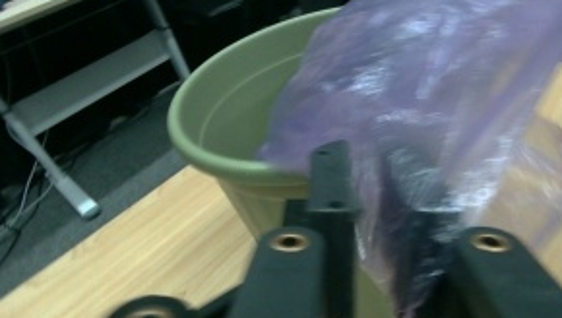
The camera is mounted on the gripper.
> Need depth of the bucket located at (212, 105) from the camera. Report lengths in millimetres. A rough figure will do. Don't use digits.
Three hundred thirty-nine millimetres
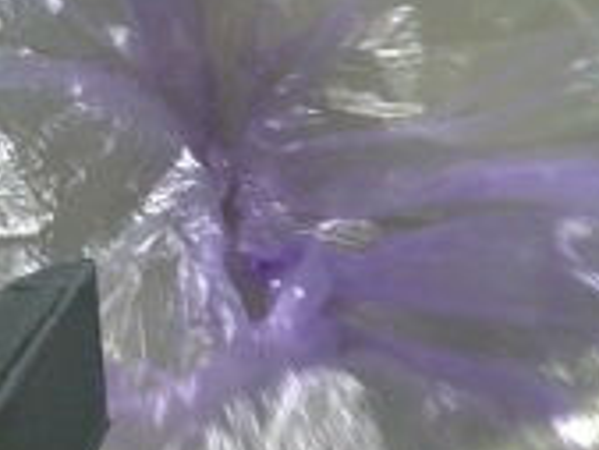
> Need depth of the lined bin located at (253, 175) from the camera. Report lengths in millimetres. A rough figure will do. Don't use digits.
Two hundred ninety-seven millimetres
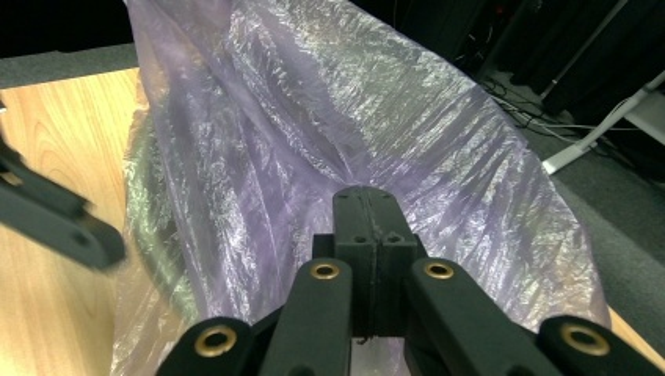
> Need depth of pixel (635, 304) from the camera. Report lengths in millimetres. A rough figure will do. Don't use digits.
One thousand two hundred twenty-four millimetres
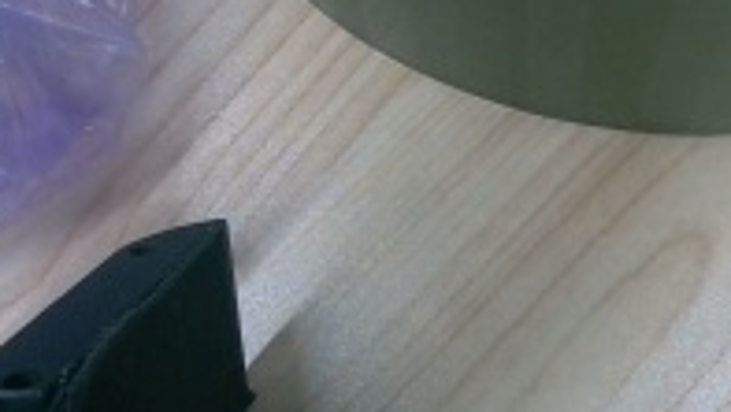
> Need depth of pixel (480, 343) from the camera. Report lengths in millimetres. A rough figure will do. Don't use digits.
One hundred three millimetres
